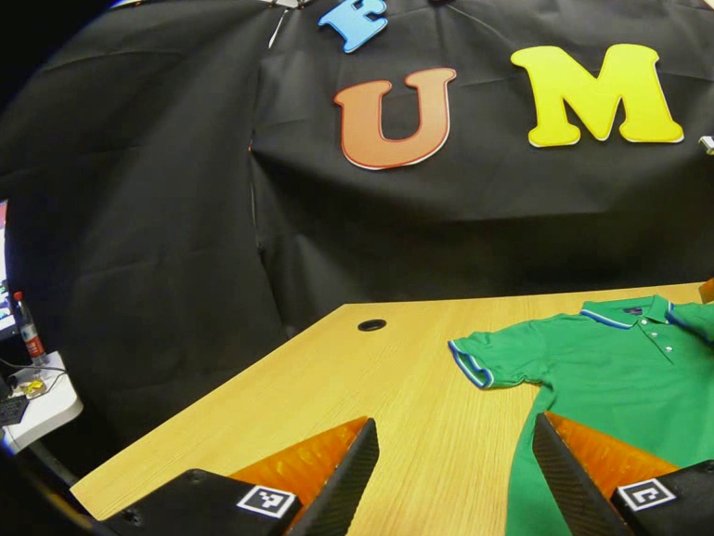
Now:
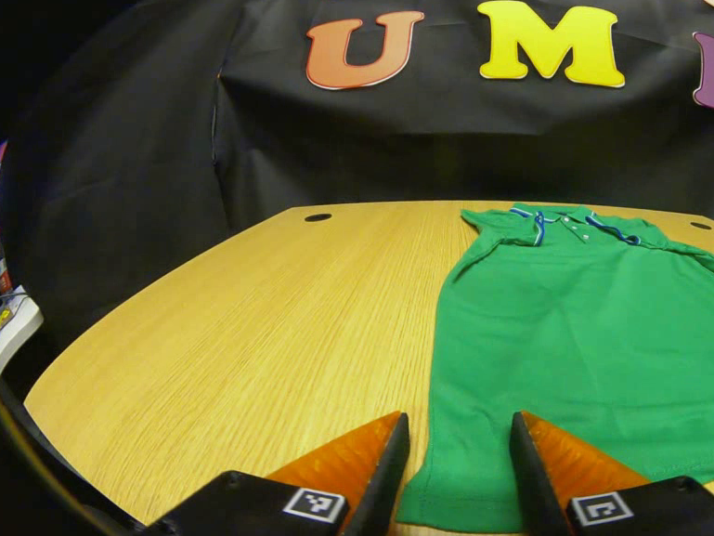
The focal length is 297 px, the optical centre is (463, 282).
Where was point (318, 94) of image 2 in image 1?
[361, 175]
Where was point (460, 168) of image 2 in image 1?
[524, 258]
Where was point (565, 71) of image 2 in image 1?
[620, 129]
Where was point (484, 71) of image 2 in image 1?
[533, 138]
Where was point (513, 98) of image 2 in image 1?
[569, 169]
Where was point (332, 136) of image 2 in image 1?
[380, 224]
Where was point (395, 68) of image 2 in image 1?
[438, 141]
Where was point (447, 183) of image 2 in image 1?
[510, 276]
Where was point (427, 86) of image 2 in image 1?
[474, 161]
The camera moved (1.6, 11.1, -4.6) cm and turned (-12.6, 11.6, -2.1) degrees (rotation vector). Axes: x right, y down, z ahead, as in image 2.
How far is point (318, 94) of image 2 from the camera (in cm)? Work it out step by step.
In image 1: (361, 175)
Lens distortion: too large to triangulate
Depth ≈ 51.3 cm
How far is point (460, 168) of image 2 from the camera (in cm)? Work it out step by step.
In image 1: (524, 258)
Lens distortion: too large to triangulate
Depth ≈ 63.6 cm
